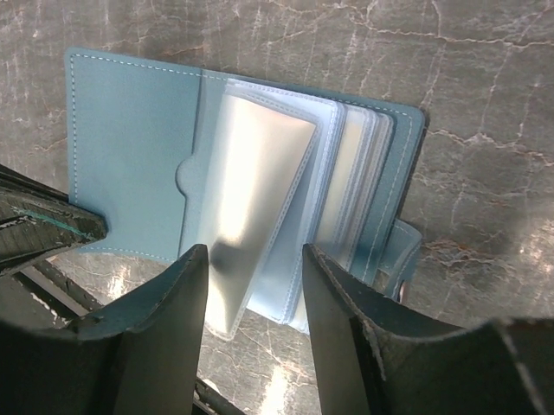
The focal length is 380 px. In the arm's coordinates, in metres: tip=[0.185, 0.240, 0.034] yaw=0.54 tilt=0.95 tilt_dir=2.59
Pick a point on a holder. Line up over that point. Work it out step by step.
Holder: pixel (127, 156)
Going straight down, the gripper lands at: (264, 249)
Gap right in the image ≈ -0.070 m
Gap up in the image ≈ 0.041 m
Image right, in the arm's axes = (cos(yaw), sin(yaw)) = (cos(0.54), sin(0.54)) = (0.858, 0.514)
Image up, in the arm's axes = (-sin(yaw), cos(yaw)) = (-0.514, 0.858)
Move = gap right · image right + gap up · image up = -0.070 · (0.858, 0.514) + 0.041 · (-0.514, 0.858) = (-0.081, -0.001) m
Target = tip + move = (0.185, 0.240) + (-0.081, -0.001) = (0.104, 0.239) m
Distance to move = √((-0.081)² + (-0.001)²) = 0.081 m
Lined up already (within 0.02 m)? 0.081 ≥ 0.02, so no
